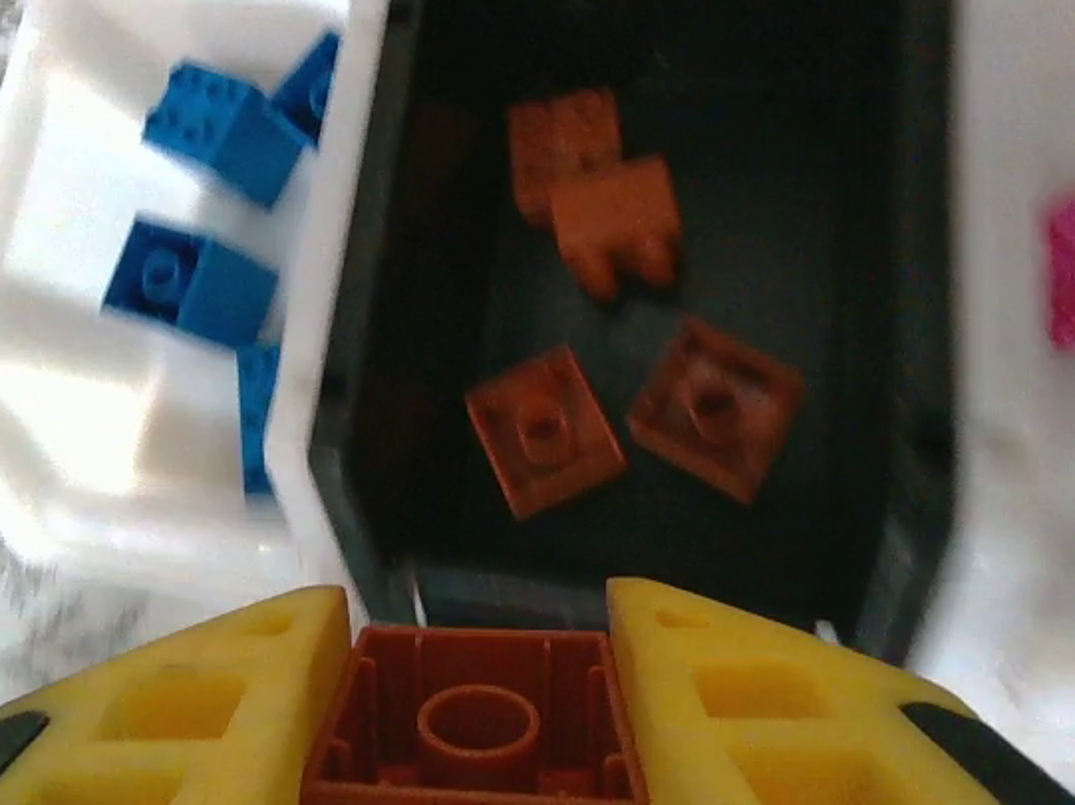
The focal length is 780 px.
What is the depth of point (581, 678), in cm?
9.5
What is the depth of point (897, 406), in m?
0.132
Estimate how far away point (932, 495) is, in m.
0.126
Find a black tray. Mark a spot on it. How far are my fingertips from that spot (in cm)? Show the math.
Where the fingertips would meet: at (470, 623), depth: about 9.3 cm
Black tray: at (758, 4), depth: about 19.6 cm
Forward = object depth - fingertip depth = 19.6 - 9.3 = 10.3 cm
Right of the fingertips: about 7.5 cm
Down from the fingertips: about -11.8 cm
Distance = sqrt(forward^2 + right^2 + down^2) = sqrt(10.3^2 + 7.5^2 + (-11.8)^2) = 17.4 cm
